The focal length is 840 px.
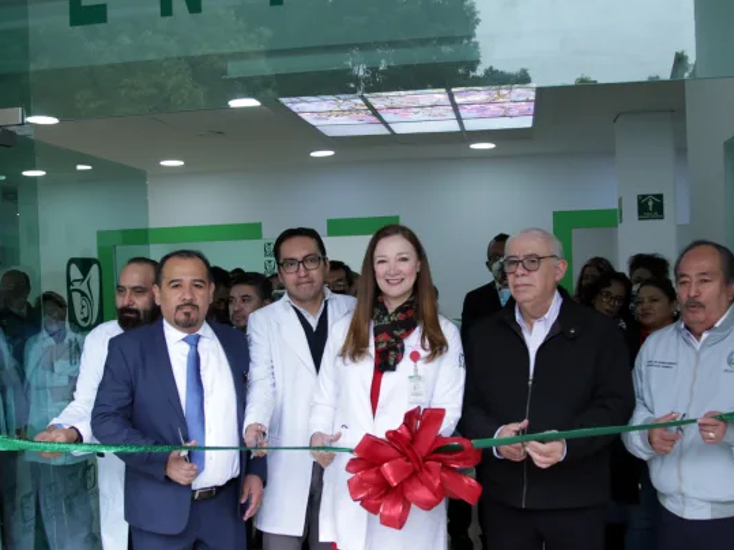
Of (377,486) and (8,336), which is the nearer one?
(377,486)

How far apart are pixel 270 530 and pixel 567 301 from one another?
1.38 m

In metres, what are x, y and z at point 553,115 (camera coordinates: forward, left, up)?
(7.55, -1.66, 1.43)

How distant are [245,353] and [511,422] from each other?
1026mm

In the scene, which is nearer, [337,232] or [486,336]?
[486,336]

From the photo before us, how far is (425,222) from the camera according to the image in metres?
10.2

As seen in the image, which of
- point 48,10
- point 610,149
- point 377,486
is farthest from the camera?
point 610,149

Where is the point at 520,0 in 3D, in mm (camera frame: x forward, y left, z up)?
(2731, -495, 883)

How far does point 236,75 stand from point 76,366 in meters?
1.39

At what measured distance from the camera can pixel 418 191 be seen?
10.3 m

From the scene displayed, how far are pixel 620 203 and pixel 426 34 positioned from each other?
5.74m

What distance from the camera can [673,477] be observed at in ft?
8.99

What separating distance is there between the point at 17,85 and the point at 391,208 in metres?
7.49

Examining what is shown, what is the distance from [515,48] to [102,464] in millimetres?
2166

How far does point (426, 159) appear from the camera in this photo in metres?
10.3

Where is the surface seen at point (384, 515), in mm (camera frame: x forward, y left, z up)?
(2445, -51, -700)

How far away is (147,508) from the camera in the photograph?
9.16ft

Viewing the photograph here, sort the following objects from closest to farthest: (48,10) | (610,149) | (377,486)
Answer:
1. (377,486)
2. (48,10)
3. (610,149)

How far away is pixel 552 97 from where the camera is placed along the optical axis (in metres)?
6.64

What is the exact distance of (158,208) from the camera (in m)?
10.6

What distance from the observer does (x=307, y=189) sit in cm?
1042

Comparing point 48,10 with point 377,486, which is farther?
point 48,10

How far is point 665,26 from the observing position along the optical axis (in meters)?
2.66
